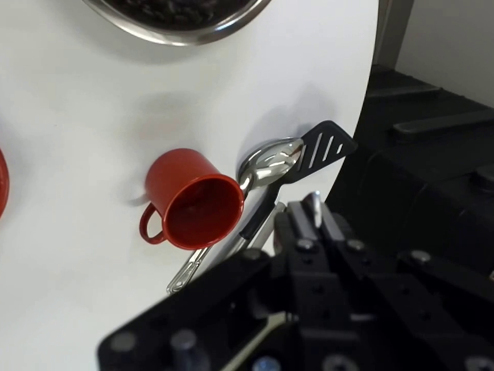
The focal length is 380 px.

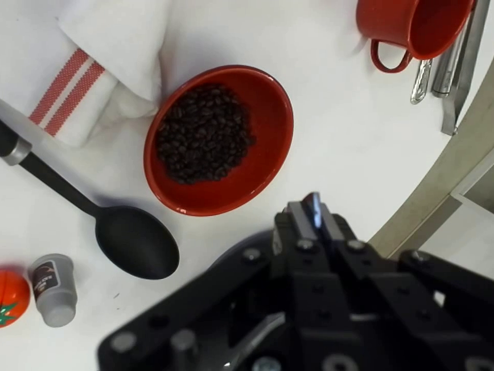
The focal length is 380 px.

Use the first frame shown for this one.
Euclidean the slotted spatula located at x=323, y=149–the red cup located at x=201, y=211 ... 165 millimeters
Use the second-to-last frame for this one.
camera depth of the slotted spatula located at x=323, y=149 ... 455 millimeters
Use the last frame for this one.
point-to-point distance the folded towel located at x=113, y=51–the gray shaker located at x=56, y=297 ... 252 millimeters
